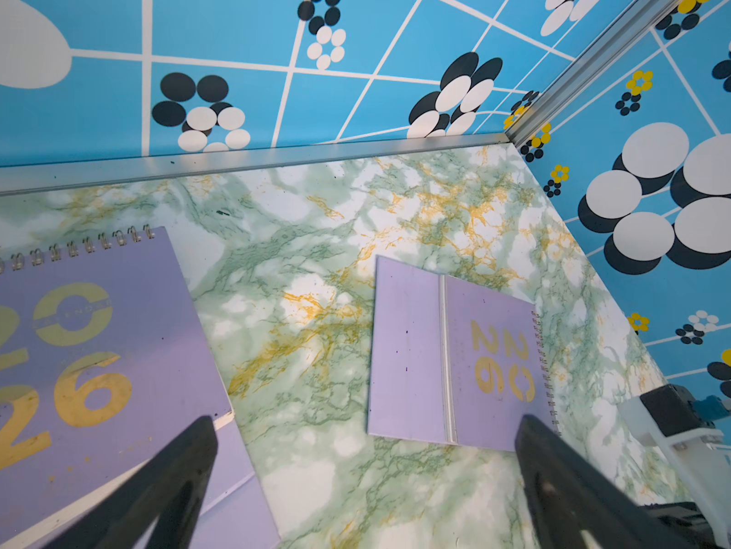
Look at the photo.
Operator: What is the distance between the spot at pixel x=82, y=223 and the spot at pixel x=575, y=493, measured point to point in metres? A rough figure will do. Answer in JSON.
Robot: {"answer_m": 0.29}
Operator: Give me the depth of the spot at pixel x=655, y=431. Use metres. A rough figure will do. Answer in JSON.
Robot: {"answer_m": 0.25}
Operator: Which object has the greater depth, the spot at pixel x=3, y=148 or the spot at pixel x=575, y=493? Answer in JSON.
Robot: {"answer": "spot at pixel x=3, y=148"}
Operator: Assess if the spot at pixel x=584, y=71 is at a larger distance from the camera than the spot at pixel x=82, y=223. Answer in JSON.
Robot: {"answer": true}
